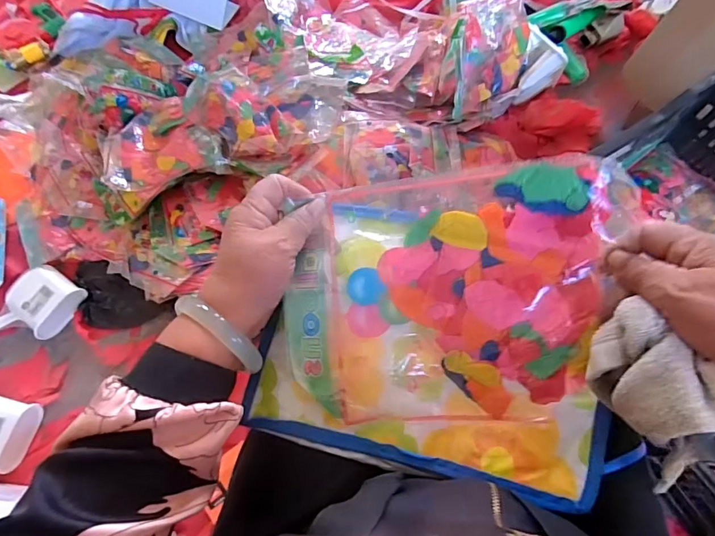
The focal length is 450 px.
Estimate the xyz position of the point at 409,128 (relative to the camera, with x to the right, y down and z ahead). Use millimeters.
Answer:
(95, -259, 839)

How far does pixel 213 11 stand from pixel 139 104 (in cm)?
29.5

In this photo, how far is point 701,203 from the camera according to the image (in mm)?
770

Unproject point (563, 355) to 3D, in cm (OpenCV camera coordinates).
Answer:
(14.0, 5.9, 30.8)

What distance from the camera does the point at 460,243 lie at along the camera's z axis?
1.082 feet

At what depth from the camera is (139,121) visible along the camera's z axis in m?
0.872

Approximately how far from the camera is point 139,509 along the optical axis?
0.267 metres

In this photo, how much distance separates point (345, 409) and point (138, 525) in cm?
14.4

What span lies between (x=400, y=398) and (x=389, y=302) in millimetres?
73

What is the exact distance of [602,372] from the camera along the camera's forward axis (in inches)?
10.96

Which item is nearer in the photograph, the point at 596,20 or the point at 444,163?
the point at 444,163

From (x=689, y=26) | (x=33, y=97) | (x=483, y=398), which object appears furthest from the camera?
(x=33, y=97)

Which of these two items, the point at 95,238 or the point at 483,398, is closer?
the point at 483,398

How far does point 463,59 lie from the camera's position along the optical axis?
79.6 cm

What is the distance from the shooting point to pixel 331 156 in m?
0.829

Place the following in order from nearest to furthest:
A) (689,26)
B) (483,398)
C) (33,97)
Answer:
(483,398), (689,26), (33,97)

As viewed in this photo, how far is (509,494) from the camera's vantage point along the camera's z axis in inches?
11.20

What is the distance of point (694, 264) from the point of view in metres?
0.256

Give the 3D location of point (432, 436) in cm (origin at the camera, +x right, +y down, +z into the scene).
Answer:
(5.7, 12.8, 34.3)

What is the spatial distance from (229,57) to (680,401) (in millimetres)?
992

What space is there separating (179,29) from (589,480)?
3.805ft

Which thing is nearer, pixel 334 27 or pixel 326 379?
pixel 326 379

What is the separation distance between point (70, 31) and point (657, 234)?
3.944 ft
